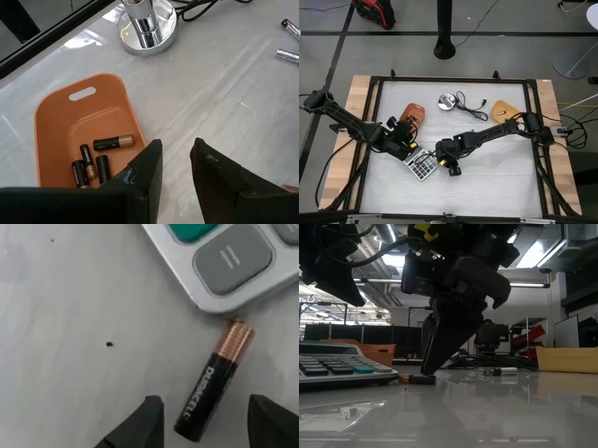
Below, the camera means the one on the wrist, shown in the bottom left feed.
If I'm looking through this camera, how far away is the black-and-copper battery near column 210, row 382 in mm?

114 mm.

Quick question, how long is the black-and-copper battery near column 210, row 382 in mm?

44 mm.

